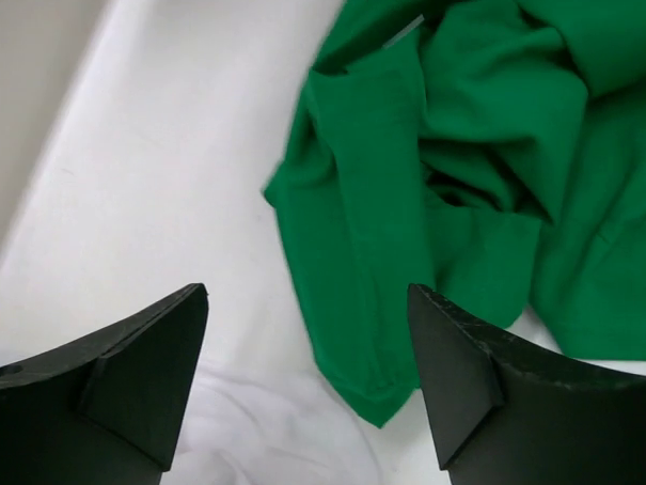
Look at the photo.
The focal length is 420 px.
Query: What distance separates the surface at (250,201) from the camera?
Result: 346 millimeters
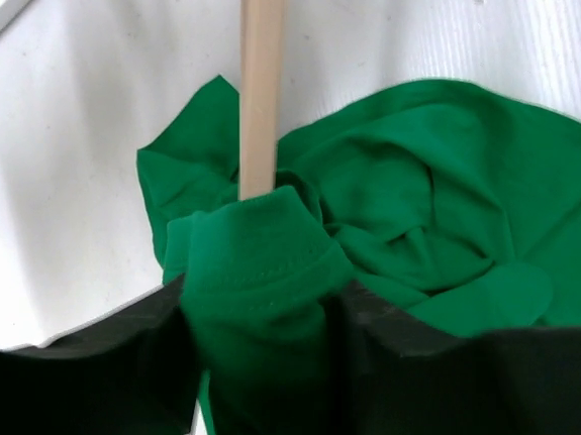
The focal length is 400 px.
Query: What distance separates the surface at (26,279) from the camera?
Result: 453 millimeters
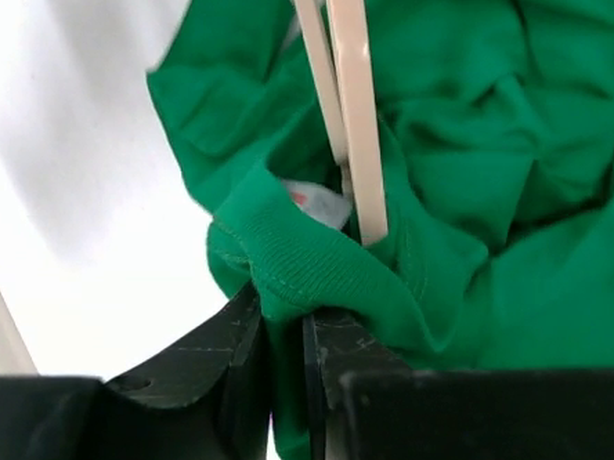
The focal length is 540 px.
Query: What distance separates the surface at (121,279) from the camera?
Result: 479 millimeters
